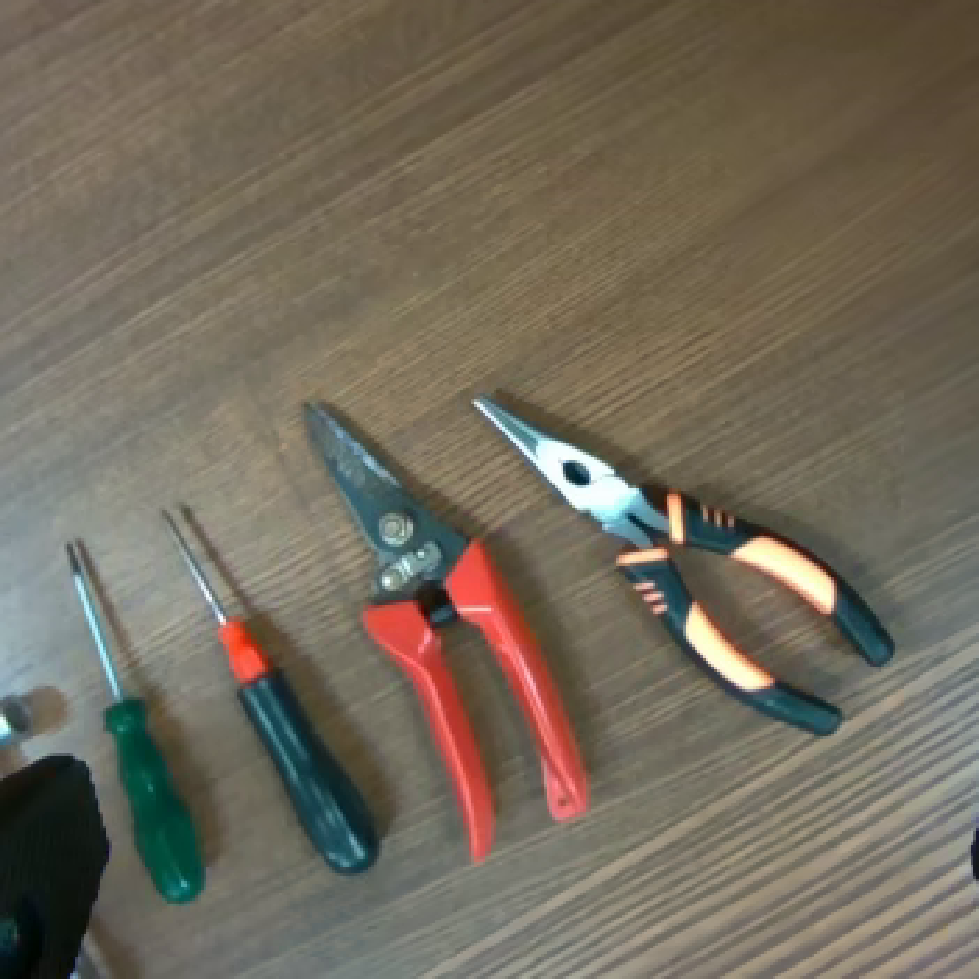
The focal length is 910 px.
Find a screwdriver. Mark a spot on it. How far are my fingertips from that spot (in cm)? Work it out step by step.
Where the fingertips would meet: at (536, 806), depth ≈ 9.5 cm
Screwdriver: at (165, 835), depth ≈ 31.5 cm
Ahead = object depth - fingertip depth = 31.5 - 9.5 = 22.0 cm
Right of the fingertips ≈ -13.0 cm
Down from the fingertips ≈ 9.2 cm
Total distance = √(ahead² + right² + down²) = √(22.0² + (-13.0)² + 9.2²) = 27.2 cm
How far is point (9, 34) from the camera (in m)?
0.37
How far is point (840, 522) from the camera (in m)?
0.32
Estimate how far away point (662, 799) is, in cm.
31.5
